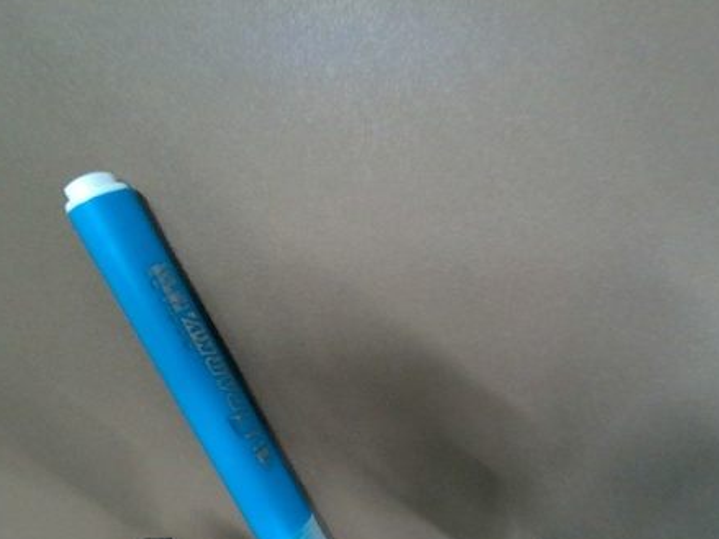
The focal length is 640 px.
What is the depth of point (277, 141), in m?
0.142
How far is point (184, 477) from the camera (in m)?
0.163
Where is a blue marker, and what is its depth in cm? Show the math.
Location: (110, 217)
Opposite edges: (193, 428), (248, 396)
Span in the image = sqrt((248 - 193)^2 + (428 - 396)^2) = 64 px
Real span: about 1.4 cm
Distance from the camera = focal length * real span / span in the image = 640 * 1.4 / 64 = 14.0 cm
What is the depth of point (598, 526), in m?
0.157
